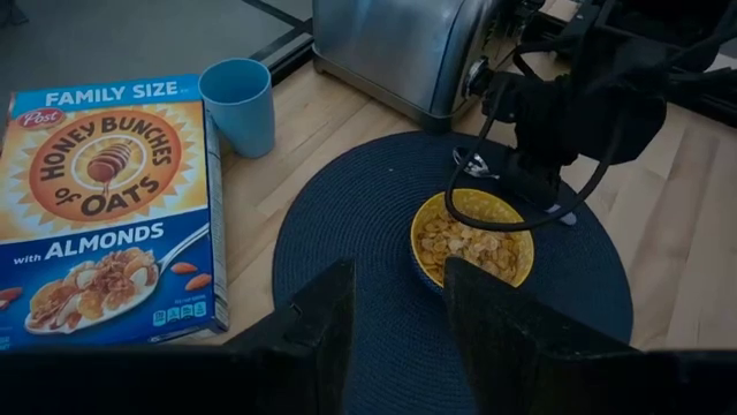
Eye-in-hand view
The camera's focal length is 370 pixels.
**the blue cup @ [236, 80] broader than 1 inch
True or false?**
True.

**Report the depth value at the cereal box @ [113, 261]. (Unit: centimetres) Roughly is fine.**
34 centimetres or so.

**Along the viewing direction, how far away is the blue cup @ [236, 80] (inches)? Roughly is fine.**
Looks like 17 inches.

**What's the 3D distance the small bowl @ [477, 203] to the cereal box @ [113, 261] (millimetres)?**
I'd say 363 millimetres.

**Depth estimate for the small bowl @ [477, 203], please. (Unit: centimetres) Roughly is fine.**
I'd say 40 centimetres.

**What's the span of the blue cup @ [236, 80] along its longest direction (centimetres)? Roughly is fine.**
11 centimetres or so.

